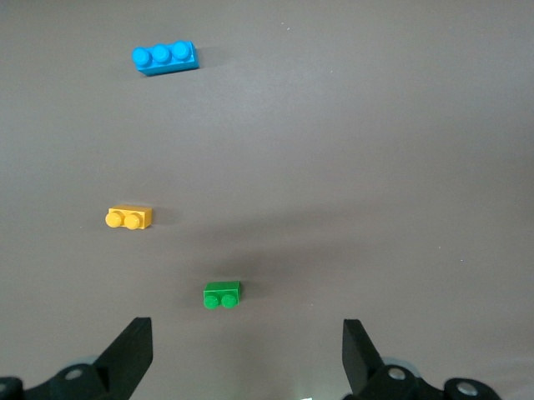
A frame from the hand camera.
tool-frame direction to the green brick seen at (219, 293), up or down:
down
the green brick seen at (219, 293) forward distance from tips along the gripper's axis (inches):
16
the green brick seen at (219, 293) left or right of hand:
left
